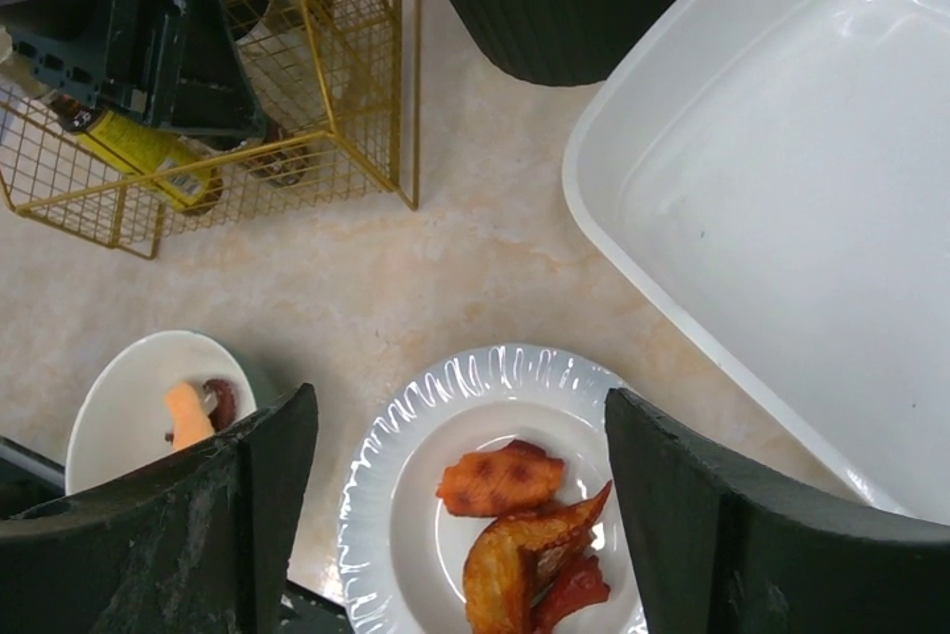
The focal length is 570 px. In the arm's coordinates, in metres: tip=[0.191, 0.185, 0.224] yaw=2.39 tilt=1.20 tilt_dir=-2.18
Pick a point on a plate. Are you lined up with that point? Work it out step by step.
Plate: at (515, 390)
Where the gripper would land, going straight down: (581, 454)
Gap right in the image ~ -0.033 m
Gap up in the image ~ 0.036 m
Image right, in the arm's axes = (cos(yaw), sin(yaw)) = (cos(2.39), sin(2.39)) = (-0.731, 0.683)
Image up, in the arm's axes = (-sin(yaw), cos(yaw)) = (-0.683, -0.731)
Move = gap right * image right + gap up * image up = -0.033 * (-0.731, 0.683) + 0.036 * (-0.683, -0.731) = (0.000, -0.049) m
Goal = tip + move = (0.191, 0.185) + (0.000, -0.049) = (0.191, 0.136) m
Length of the move = sqrt(0.000**2 + (-0.049)**2) = 0.049 m
Lined up (within 0.02 m)? 0.049 >= 0.02, so no
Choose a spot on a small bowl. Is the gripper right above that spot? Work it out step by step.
Small bowl: at (123, 422)
Where the gripper would land, going straight down: (581, 454)
Gap right in the image ~ -0.315 m
Gap up in the image ~ 0.028 m
Image right, in the arm's axes = (cos(yaw), sin(yaw)) = (cos(2.39), sin(2.39)) = (-0.731, 0.683)
Image up, in the arm's axes = (-sin(yaw), cos(yaw)) = (-0.683, -0.731)
Move = gap right * image right + gap up * image up = -0.315 * (-0.731, 0.683) + 0.028 * (-0.683, -0.731) = (0.211, -0.236) m
Goal = tip + move = (0.191, 0.185) + (0.211, -0.236) = (0.402, -0.051) m
Length of the move = sqrt(0.211**2 + (-0.236)**2) = 0.317 m
Lined up (within 0.02 m)? 0.317 >= 0.02, so no
